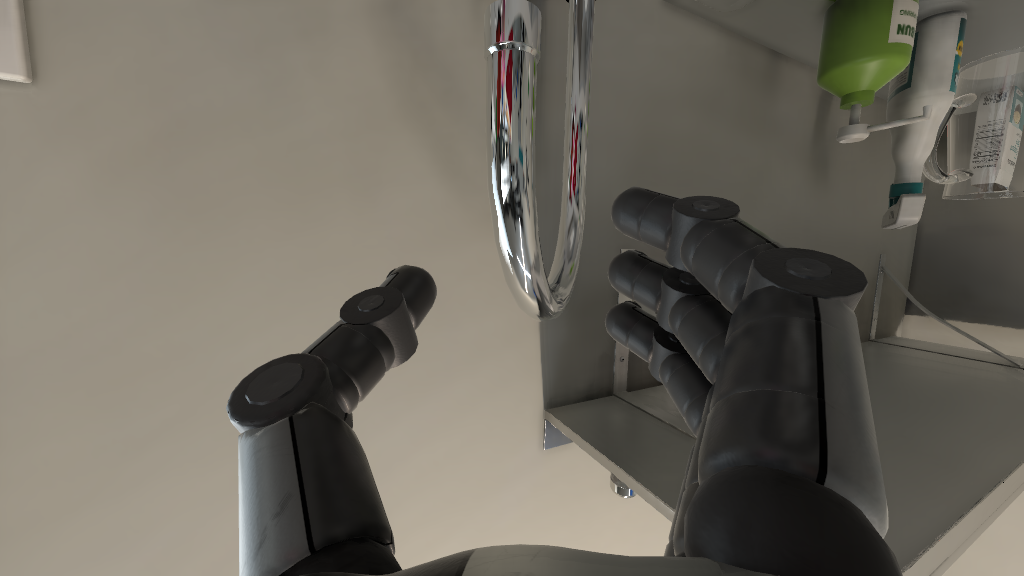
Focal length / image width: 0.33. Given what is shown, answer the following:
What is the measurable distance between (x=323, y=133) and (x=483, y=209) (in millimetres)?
158

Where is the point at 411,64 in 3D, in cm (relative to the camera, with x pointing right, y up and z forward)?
(-9.3, 20.6, 33.9)

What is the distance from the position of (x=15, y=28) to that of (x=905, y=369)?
3.659ft

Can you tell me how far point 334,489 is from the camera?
65mm

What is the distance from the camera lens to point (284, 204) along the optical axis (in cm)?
30.7

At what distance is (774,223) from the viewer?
624 mm

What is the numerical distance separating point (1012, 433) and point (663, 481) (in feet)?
1.474

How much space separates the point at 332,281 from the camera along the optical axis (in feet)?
1.083

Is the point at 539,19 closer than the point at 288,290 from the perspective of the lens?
Yes

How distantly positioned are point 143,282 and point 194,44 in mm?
180

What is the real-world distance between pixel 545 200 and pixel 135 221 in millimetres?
351

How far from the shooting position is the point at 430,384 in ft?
1.255

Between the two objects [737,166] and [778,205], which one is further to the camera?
[778,205]

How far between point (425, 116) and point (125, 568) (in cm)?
44.7

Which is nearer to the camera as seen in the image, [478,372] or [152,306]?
[152,306]

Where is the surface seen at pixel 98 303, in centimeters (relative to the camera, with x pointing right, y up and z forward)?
(-29.7, -1.1, 26.4)

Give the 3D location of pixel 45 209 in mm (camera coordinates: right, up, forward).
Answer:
(-314, 53, 247)

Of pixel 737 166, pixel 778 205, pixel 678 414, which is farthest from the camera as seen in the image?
pixel 778 205

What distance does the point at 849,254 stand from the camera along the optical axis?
2.473ft

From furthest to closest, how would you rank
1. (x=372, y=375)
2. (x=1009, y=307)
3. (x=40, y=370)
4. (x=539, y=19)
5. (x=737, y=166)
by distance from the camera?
(x=1009, y=307), (x=737, y=166), (x=40, y=370), (x=539, y=19), (x=372, y=375)

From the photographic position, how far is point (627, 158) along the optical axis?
46.5cm

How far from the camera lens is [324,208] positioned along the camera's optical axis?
32.1 cm

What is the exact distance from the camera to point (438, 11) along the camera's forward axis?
34.4cm
